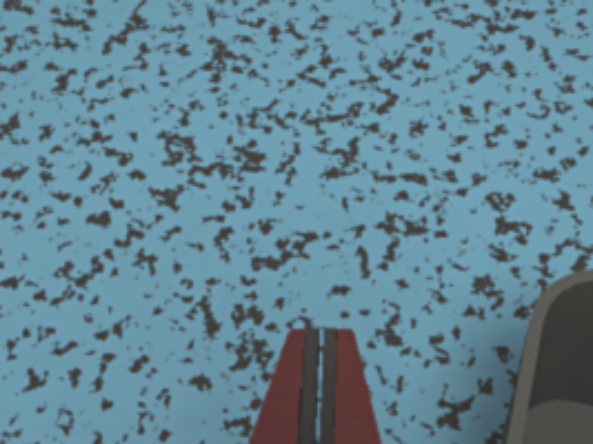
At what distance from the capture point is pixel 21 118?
33.3 cm

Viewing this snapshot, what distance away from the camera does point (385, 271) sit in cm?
28.9

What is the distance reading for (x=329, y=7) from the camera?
35.3 centimetres

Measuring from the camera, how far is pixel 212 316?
28.5cm

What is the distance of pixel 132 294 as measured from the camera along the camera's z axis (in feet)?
0.95

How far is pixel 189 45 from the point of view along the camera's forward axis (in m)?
0.35

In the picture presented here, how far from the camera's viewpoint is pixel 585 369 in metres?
0.24
